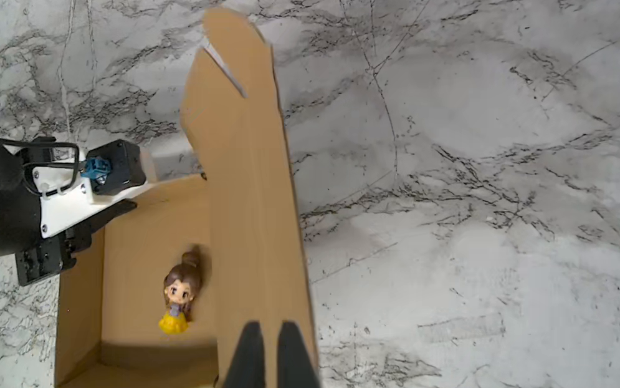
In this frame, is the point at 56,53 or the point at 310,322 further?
the point at 56,53

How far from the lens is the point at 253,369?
8.4 cm

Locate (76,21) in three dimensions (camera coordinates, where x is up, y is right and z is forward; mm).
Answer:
(214, -312, 503)

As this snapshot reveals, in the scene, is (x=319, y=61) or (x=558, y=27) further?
(x=319, y=61)

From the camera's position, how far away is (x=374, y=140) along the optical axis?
0.370 meters

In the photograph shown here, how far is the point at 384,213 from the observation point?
0.361 m

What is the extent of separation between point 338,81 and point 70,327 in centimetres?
31.9

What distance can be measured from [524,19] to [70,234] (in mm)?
403

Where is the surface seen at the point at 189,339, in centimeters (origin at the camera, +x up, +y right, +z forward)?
(-11.7, -11.0, 39.5)

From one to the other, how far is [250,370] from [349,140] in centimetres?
30.7

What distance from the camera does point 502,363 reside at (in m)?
0.328

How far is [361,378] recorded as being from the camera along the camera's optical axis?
0.353m

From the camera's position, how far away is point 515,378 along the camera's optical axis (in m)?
0.325

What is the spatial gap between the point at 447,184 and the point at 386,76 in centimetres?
10.1

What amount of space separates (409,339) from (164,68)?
0.347 metres

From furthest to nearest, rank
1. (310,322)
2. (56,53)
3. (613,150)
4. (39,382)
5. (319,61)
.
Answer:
(56,53) > (39,382) > (319,61) > (613,150) > (310,322)

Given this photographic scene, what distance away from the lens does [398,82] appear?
370 mm

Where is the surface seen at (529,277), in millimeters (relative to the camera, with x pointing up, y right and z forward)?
(-50, 153, 328)

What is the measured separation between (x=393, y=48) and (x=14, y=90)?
0.496 meters

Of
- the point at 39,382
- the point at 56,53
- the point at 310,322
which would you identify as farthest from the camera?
the point at 56,53

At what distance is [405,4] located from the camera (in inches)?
14.80

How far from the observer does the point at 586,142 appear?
325 mm

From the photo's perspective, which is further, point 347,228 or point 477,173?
point 347,228
